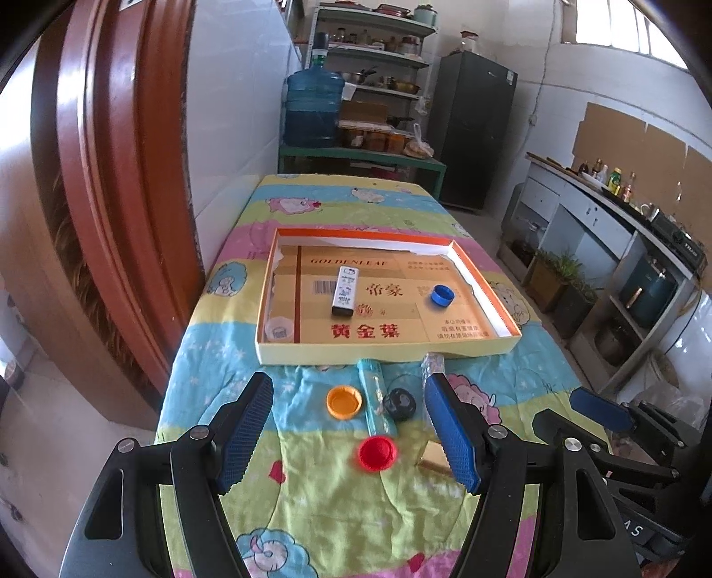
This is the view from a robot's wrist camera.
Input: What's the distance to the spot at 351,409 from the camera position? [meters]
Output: Roughly 0.230 m.
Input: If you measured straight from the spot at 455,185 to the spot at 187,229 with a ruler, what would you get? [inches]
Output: Estimated: 93.1 in.
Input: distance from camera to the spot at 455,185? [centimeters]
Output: 214.5 cm.
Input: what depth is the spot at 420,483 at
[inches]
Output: Somewhere near 7.3 in.
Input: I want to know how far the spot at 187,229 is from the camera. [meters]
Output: 0.298 m or so.
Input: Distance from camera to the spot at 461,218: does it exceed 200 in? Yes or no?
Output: No.
